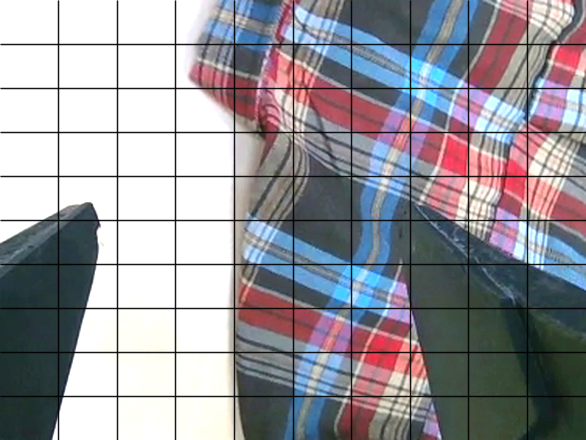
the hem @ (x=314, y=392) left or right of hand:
Right.
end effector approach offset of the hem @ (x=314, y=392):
0.017 m.
